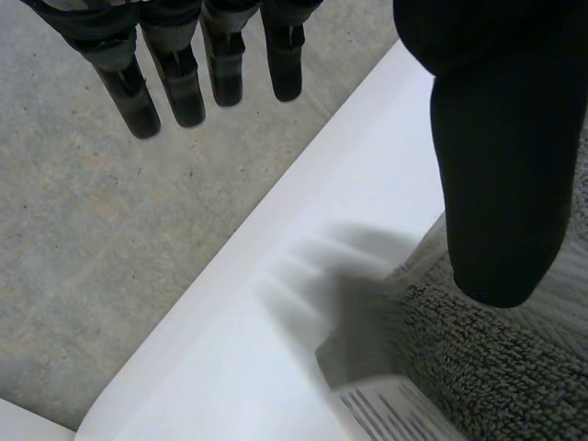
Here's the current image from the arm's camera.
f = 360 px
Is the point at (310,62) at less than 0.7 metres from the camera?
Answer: yes
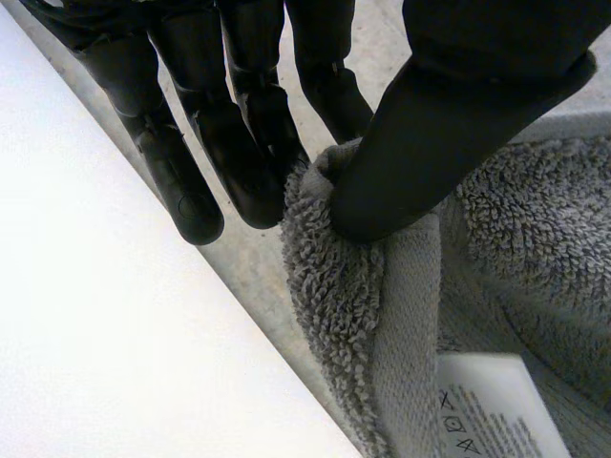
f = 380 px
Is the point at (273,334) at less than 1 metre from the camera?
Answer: yes
